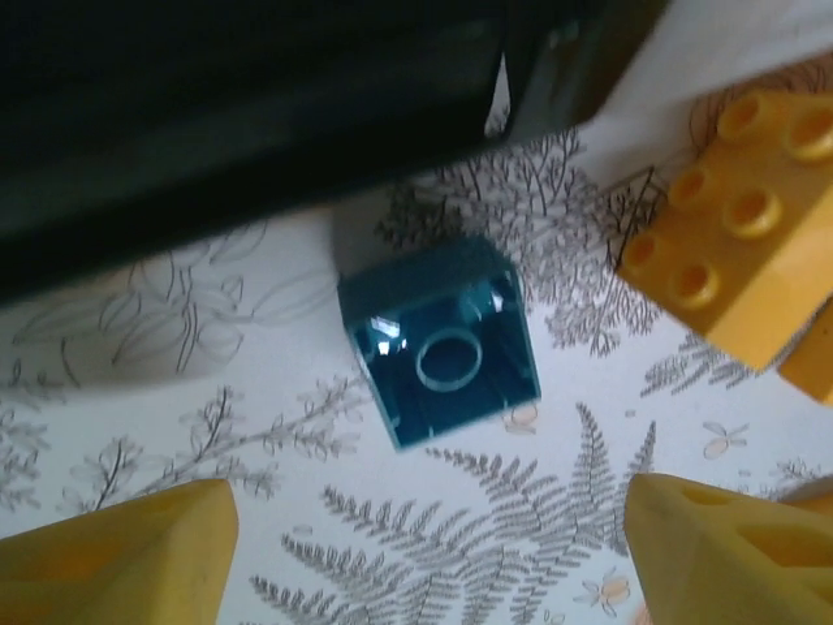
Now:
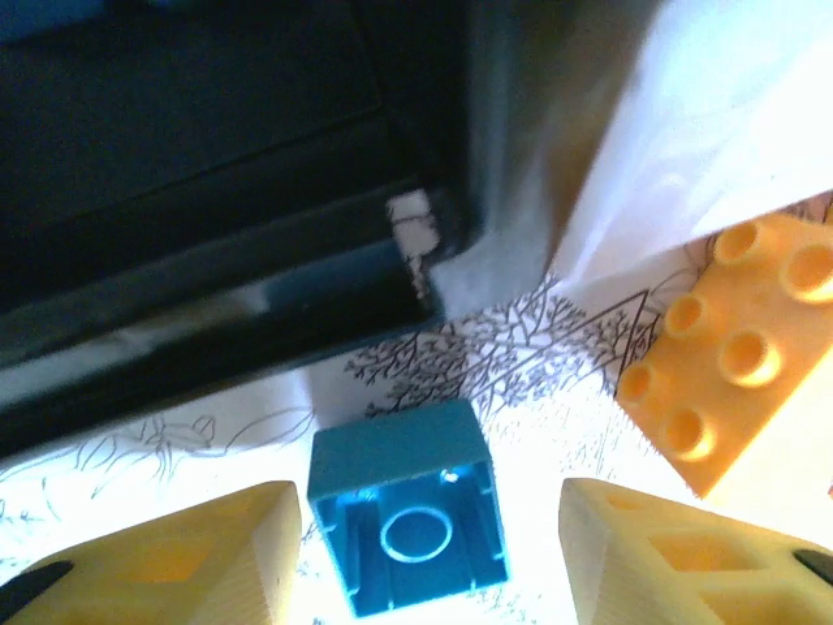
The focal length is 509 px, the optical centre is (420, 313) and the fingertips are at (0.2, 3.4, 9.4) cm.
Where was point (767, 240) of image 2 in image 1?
[767, 114]
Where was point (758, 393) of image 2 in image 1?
[757, 243]
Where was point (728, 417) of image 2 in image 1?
[729, 266]
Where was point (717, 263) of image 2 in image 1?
[720, 139]
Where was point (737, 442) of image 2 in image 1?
[737, 286]
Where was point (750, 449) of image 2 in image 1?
[748, 290]
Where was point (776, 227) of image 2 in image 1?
[776, 102]
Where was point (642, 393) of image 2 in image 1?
[646, 259]
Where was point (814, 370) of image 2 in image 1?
[808, 216]
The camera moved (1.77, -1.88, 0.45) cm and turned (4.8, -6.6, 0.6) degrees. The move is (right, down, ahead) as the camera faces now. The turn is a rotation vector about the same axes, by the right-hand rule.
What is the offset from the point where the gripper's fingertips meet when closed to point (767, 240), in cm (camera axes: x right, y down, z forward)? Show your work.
In image 1: (767, 114)
Lens distortion: small
With the camera's turn undone = (767, 114) rotated by (-4.8, 6.6, -0.6) degrees = (846, 142)
Disparity in y = 142 - 240 = -98 px
Pixels from centre = 142 - 313 = -171 px
Depth = (focal length × move down - pixels from centre × move ahead) / disparity = (509 × (-1.88) - (-171) × 0.45) / (-98) = (-956.92 - (-76.95)) / (-98) = -879.97 / (-98) = 9.0 cm
Right of the camera = (x - centre x) × depth / focal length = (767 - 420) × 9.0 / 509 = 6.1 cm
Down from the camera = (y - centre y) × depth / focal length = (240 - 313) × 9.0 / 509 = -1.3 cm
From the fingertips = (right, down, depth) - fingertips = (6.1, -1.3, 9.0) - (0.2, 3.4, 9.4) = (5.9, -4.7, -0.4) cm
Between the fingers? no
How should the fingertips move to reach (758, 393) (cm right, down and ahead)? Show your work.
In image 1: (757, 243)
Lens distortion: small
With the camera's turn undone = (757, 243) rotated by (-4.8, 6.6, -0.6) degrees = (845, 278)
Disparity in y = 278 - 393 = -115 px
Pixels from centre = 278 - 313 = -35 px
Depth = (focal length × move down - pixels from centre × move ahead) / disparity = (509 × (-1.88) - (-35) × 0.45) / (-115) = (-956.92 - (-15.75)) / (-115) = -941.17 / (-115) = 8.2 cm
Right of the camera = (x - centre x) × depth / focal length = (758 - 420) × 8.2 / 509 = 5.4 cm
Down from the camera = (y - centre y) × depth / focal length = (393 - 313) × 8.2 / 509 = 1.3 cm
From the fingertips = (right, down, depth) - fingertips = (5.4, 1.3, 8.2) - (0.2, 3.4, 9.4) = (5.2, -2.1, -1.2) cm
Between the fingers? no
